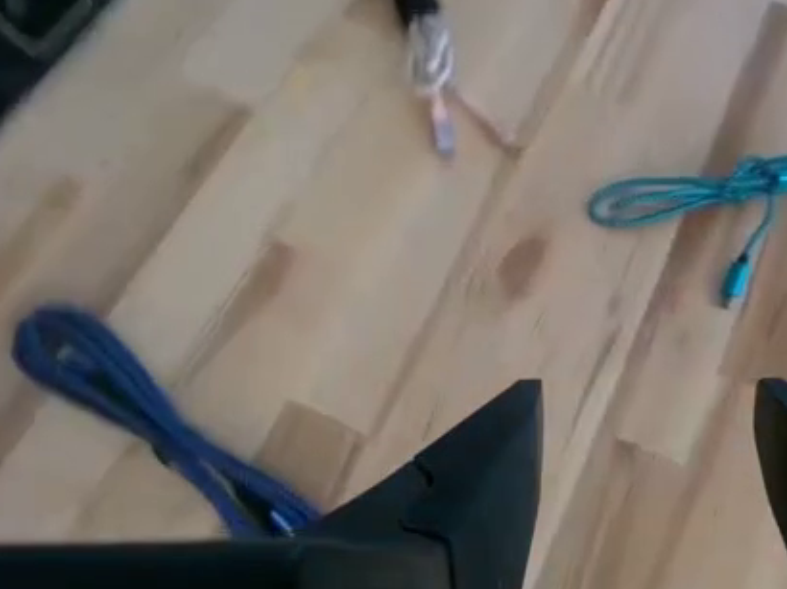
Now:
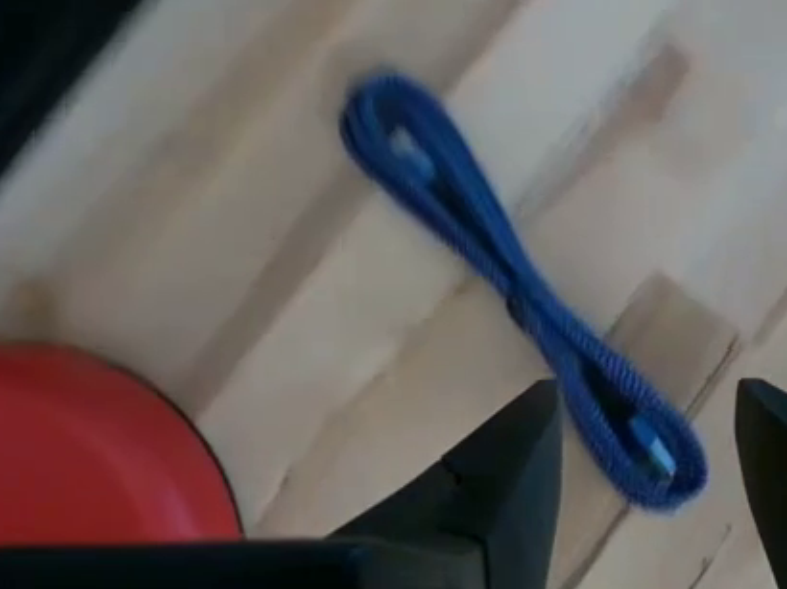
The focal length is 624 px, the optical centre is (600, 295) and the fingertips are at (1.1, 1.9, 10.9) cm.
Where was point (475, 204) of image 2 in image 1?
[129, 388]
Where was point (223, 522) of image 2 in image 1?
out of view
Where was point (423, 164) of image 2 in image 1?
[86, 367]
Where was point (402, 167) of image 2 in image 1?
[66, 374]
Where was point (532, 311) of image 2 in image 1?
[179, 453]
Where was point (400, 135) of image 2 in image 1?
[64, 349]
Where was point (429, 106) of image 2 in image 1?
[86, 323]
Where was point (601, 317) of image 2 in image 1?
[249, 445]
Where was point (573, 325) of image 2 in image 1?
[215, 455]
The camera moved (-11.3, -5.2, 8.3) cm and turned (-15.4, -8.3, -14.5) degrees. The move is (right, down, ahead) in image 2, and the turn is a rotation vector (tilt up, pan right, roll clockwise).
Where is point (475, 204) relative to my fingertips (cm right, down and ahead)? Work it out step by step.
In image 1: (129, 388)
Lens distortion: small
Without the rotation = (129, 388) rotated by (15.4, 8.3, 14.5) degrees = (263, 118)
Parallax in x = 263 - 475 = -212 px
Pixels from centre = 263 - 600 = -337 px
Depth = (focal length * move right - pixels from centre * move ahead) / parallax = (624 * (-11.3) - (-337) * 8.3) / (-212) = (-7051.2 - (-2797.1)) / (-212) = -4254.1 / (-212) = 20.1 cm
Right of the camera = (x - centre x) * depth / focal length = (475 - 600) * 20.1 / 624 = -4.0 cm
Down from the camera = (y - centre y) * depth / focal length = (204 - 295) * 20.1 / 624 = -2.9 cm
Offset = (right, down, depth) - fingertips = (-4.0, -2.9, 20.1) - (1.1, 1.9, 10.9) = (-5.1, -4.8, 9.2) cm
Between the fingers? no
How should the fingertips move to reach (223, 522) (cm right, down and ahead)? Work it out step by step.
In image 1: out of view, so can't triangulate
Depth by eye ~ 19.4 cm
Right of the camera ~ -11.9 cm
Down from the camera ~ 7.2 cm
Offset = (right, down, depth) - fingertips = (-11.9, 7.2, 19.4) - (1.1, 1.9, 10.9) = (-13.0, 5.3, 8.5) cm
Between the fingers? no
